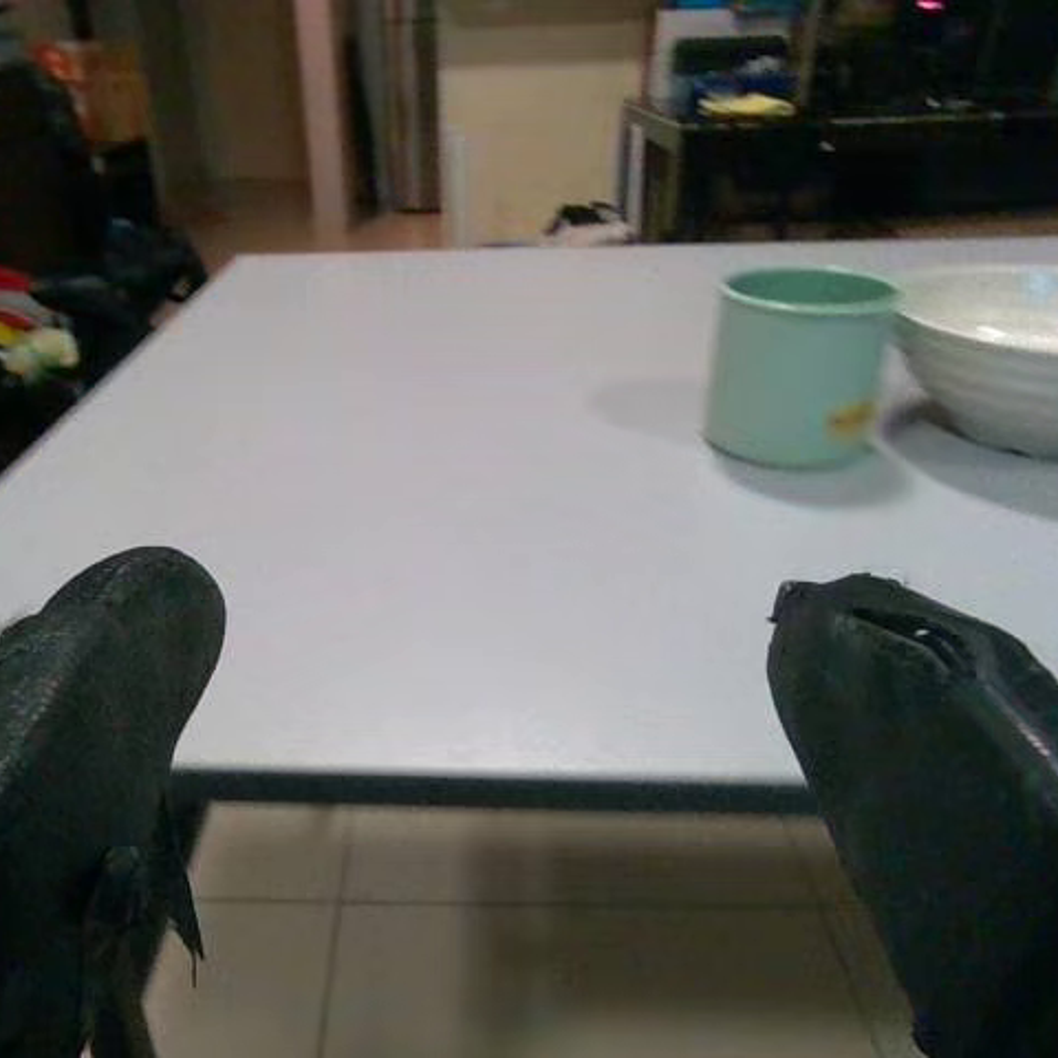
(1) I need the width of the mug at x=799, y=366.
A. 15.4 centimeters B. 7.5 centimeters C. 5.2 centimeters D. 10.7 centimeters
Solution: B
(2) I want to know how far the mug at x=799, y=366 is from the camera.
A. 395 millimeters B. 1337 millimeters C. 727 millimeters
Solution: A
